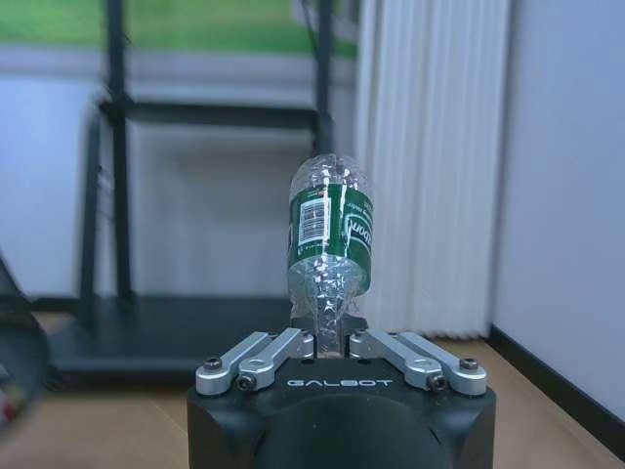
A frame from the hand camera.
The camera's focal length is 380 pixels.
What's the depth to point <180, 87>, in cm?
I'd say 106.8 cm.
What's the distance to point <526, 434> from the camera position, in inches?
Estimated at 26.8 in.
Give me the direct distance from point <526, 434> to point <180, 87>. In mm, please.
Best guess: 1149 mm.
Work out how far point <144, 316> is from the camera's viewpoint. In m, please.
Estimated at 0.946 m.
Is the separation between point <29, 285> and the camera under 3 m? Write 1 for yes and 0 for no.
1
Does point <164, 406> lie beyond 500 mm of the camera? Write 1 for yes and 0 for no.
1
